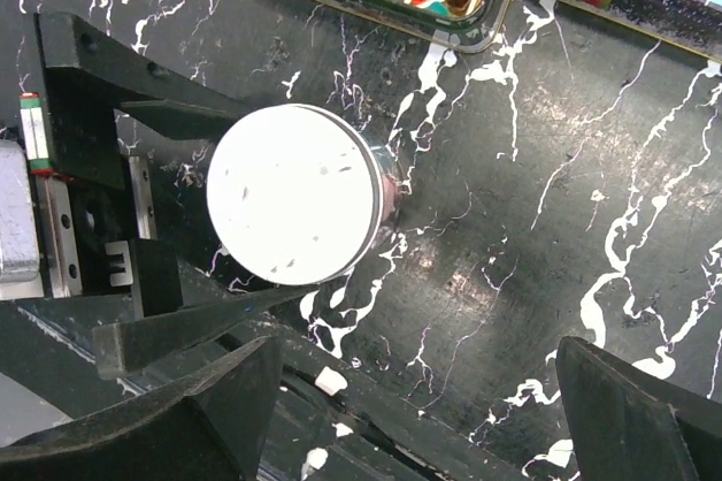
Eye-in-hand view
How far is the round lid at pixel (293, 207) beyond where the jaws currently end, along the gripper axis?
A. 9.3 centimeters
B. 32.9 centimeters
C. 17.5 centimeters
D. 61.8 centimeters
A
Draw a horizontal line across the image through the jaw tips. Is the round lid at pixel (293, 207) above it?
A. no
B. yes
B
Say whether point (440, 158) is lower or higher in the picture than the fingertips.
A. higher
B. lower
A
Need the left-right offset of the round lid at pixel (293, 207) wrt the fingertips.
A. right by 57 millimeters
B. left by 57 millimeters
B
